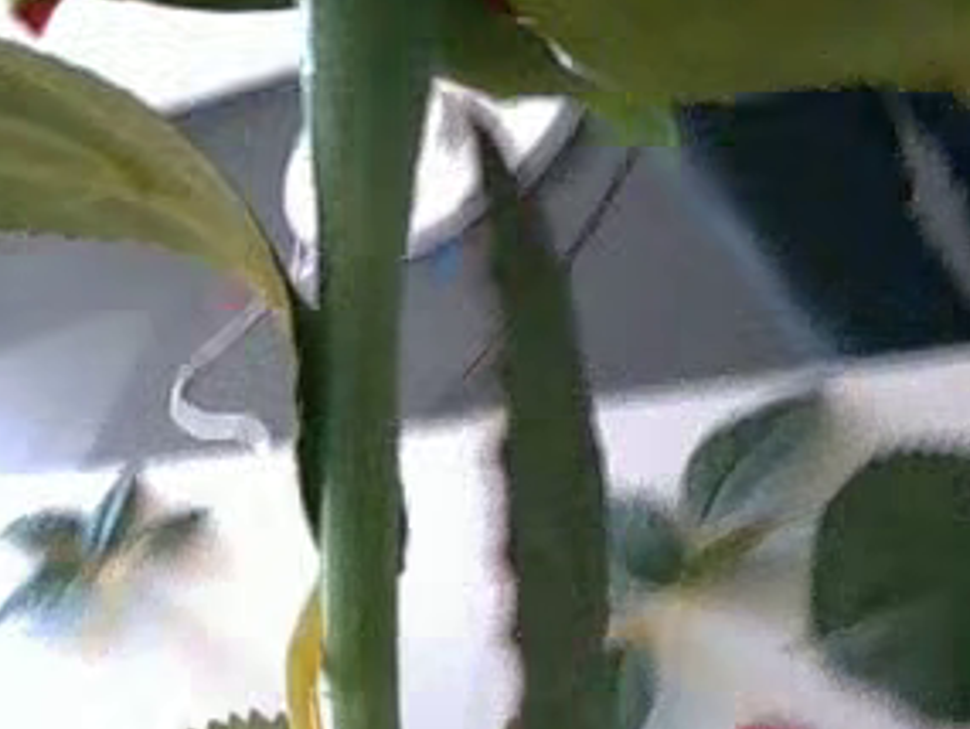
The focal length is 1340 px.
<question>If this photo were flipped top-to-bottom, on which side would the dark leaf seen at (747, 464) appear, left or right?</question>
<answer>right</answer>
<question>If the camera pans steadily, which direction, right or left, makes the dark leaf drop out of view soonest?</question>
<answer>left</answer>
